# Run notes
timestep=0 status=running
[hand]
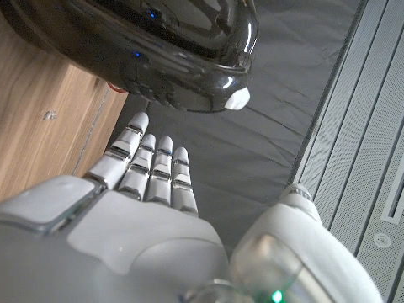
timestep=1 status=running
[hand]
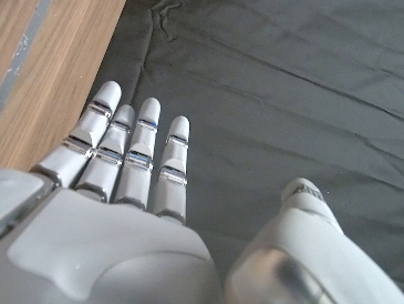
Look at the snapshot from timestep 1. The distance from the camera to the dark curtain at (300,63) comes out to 649 millimeters.
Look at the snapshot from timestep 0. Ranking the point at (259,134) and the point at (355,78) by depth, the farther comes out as the point at (355,78).
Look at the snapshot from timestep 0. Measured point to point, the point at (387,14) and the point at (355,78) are 533 millimeters apart.
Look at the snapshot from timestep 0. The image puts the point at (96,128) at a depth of 490 millimeters.
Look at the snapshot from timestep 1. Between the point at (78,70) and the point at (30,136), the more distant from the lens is the point at (78,70).
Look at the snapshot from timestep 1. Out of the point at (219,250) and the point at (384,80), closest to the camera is the point at (219,250).
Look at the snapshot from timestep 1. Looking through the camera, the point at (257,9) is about 626 millimeters away.
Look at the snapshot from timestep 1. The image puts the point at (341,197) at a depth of 650 millimeters.
